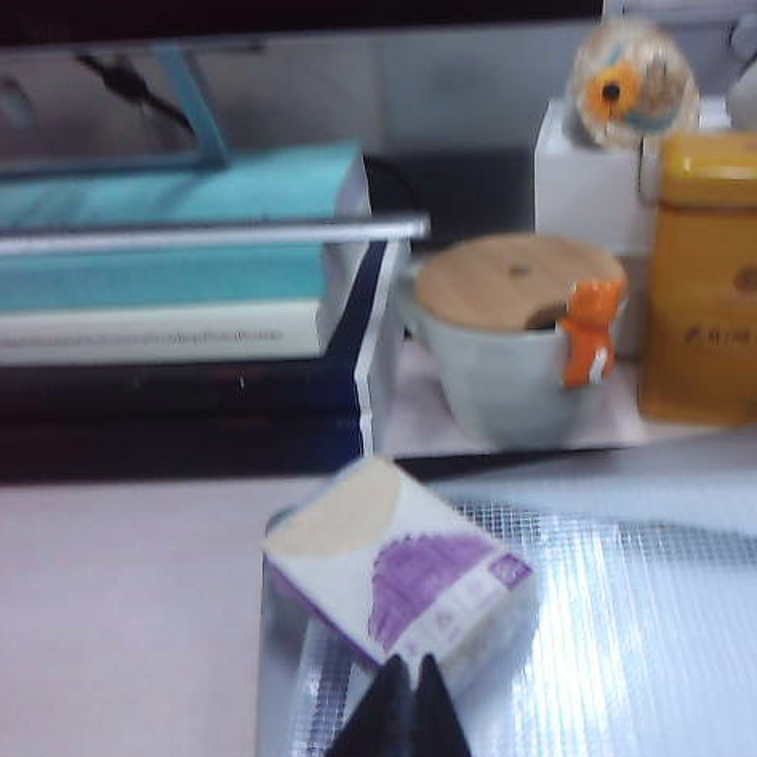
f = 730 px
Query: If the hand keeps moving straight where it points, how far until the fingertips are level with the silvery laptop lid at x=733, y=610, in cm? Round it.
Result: about 11 cm
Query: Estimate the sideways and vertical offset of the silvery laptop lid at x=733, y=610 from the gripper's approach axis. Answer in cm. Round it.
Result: right 9 cm and down 11 cm
